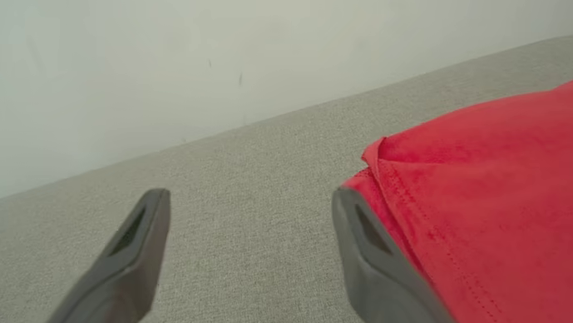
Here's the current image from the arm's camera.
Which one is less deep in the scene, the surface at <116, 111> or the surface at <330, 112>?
The surface at <330, 112> is nearer.
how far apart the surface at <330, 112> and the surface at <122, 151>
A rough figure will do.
It comes to 0.38 meters.
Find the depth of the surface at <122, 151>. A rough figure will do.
0.64 meters from the camera.
